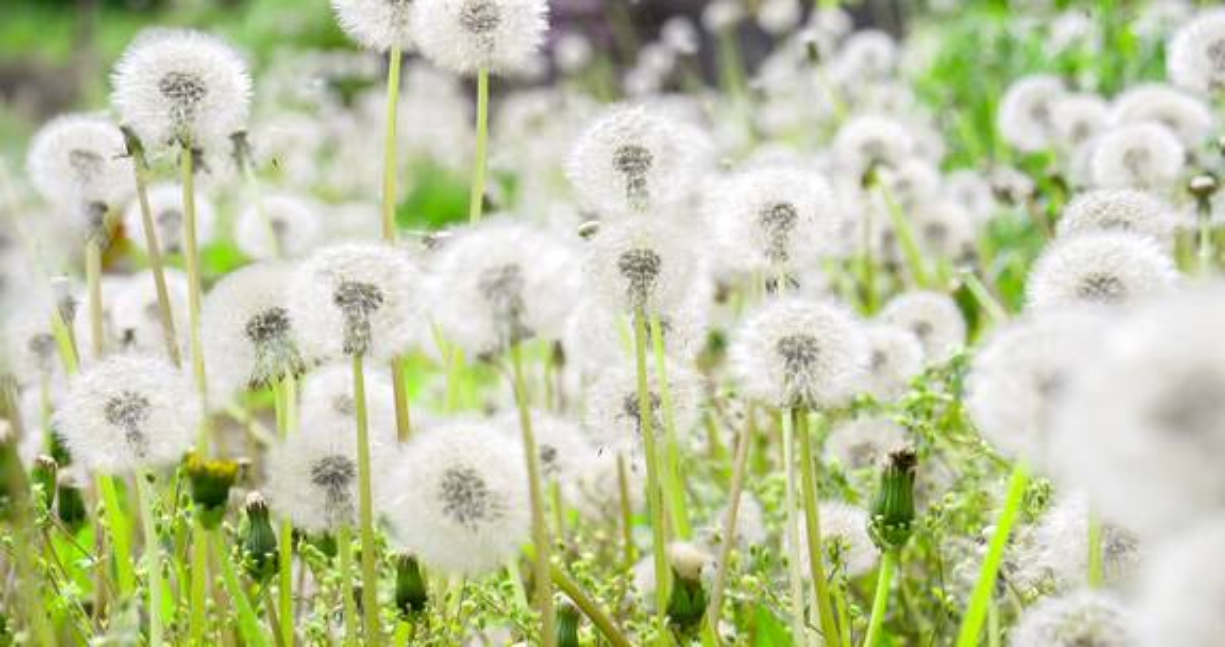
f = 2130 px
- camera depth of the dandelion bud at 894,503: 639 millimetres
- far object the white dandelion puff at 1028,379 vs the spot at 636,145: the spot at 636,145
- distance camera to the spot at 320,328: 629 millimetres
- the dandelion stem at 194,288 distance from lens: 715 millimetres
- the white dandelion puff at 1028,379 → the dandelion stem at 194,288 length: 308 millimetres
